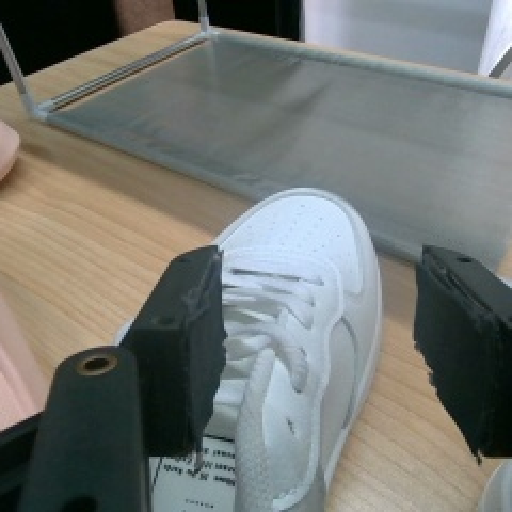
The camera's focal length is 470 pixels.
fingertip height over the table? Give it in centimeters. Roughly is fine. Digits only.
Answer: 12
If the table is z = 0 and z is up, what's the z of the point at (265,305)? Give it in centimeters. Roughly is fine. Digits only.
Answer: 8
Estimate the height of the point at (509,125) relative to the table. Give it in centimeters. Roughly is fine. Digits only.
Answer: 0
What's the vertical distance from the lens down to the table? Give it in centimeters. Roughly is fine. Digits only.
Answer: 21
